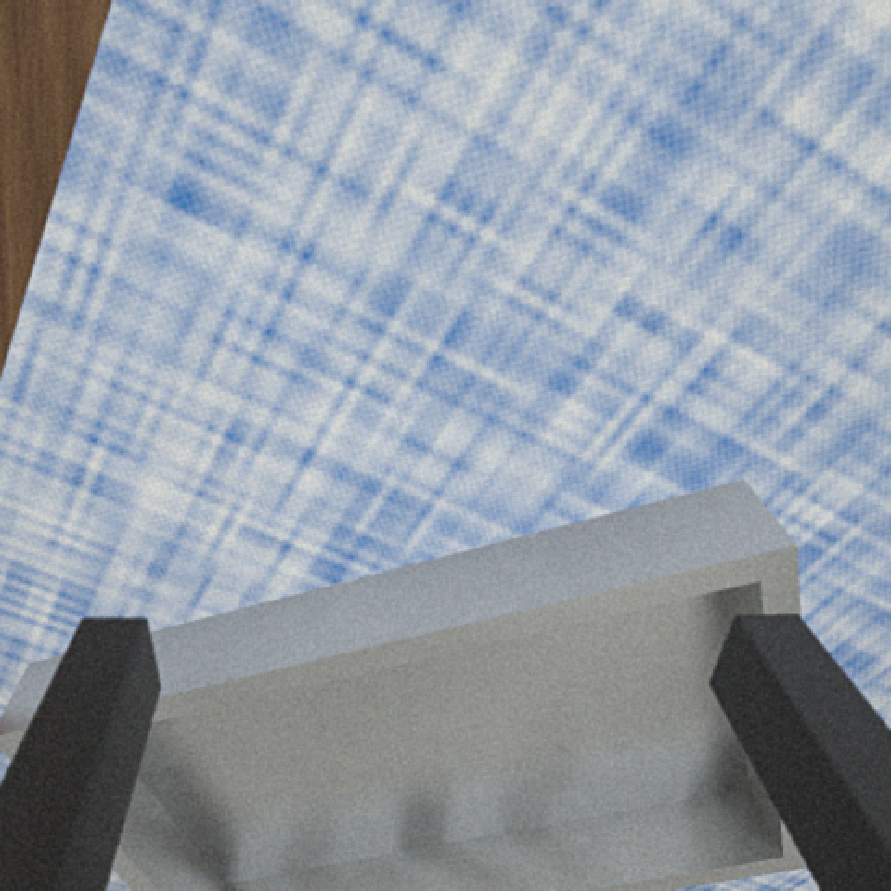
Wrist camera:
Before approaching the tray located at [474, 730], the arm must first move 22 mm right and 97 mm down.
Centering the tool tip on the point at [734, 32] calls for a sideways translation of 51 mm right.
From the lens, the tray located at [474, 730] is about 204 mm away.
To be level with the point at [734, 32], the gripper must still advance 64 mm.
